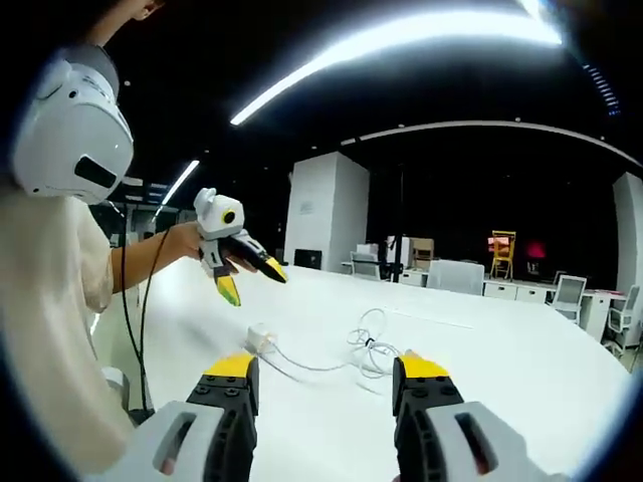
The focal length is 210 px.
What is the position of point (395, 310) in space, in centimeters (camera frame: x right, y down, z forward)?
(20.6, 16.3, 58.5)

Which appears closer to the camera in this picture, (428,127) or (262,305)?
(262,305)

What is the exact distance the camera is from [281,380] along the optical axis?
21.8 cm

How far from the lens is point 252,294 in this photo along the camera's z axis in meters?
0.625

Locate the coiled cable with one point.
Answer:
(372, 346)

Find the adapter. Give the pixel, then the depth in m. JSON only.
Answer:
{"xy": [259, 339], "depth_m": 0.280}

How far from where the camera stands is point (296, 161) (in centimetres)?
365.1

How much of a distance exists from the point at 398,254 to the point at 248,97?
2.594 meters

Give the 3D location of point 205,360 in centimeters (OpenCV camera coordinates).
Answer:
(-15.6, 13.9, 22.1)

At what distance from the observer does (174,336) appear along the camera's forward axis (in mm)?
258

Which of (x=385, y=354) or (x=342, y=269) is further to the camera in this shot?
(x=342, y=269)

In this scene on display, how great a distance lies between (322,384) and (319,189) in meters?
3.283

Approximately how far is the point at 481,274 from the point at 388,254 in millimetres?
1442

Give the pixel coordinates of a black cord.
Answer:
[125, 305]

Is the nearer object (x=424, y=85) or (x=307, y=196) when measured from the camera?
(x=424, y=85)

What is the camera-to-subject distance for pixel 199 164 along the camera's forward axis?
363.8 cm

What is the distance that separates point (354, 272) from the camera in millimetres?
2856

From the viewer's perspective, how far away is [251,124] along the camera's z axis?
2.593m

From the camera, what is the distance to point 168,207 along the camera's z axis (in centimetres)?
457.5

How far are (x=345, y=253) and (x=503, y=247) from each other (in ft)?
8.056
